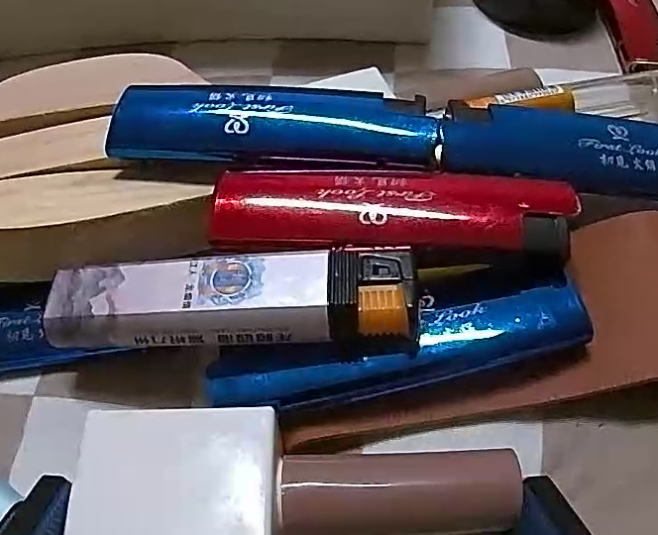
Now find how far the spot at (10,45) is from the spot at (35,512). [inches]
7.5 inches
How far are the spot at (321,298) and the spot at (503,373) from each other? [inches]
1.7 inches
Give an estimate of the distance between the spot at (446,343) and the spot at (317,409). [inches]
1.1 inches
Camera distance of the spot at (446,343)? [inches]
4.7 inches
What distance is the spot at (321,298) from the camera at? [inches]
4.5 inches
